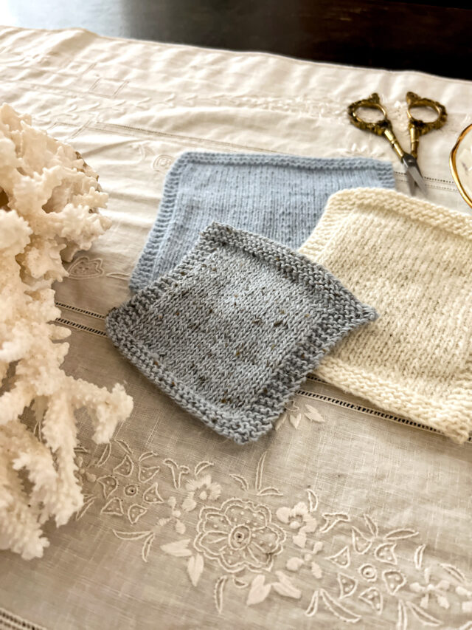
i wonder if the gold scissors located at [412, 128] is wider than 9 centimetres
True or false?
false

